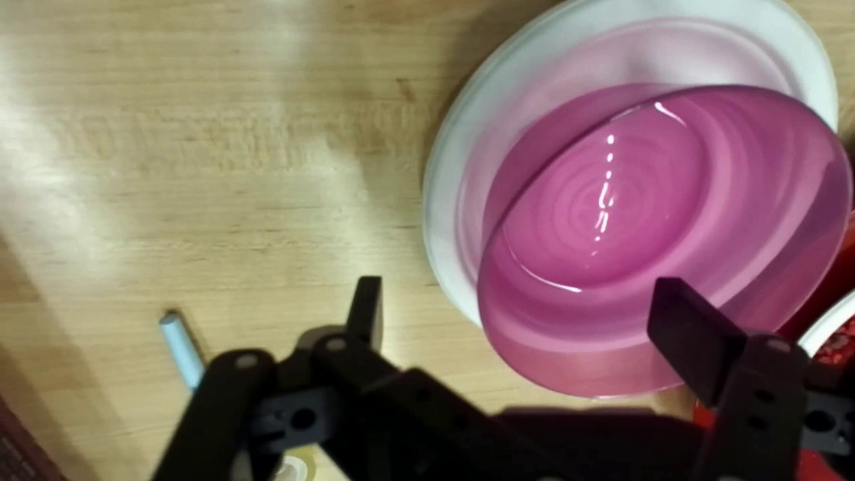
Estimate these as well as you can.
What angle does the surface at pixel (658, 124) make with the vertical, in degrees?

Around 85°.

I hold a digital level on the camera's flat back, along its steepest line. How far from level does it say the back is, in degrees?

Around 34°.

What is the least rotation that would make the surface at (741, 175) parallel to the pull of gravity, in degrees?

Around 35°.

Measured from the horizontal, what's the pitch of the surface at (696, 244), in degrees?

Around 51°.

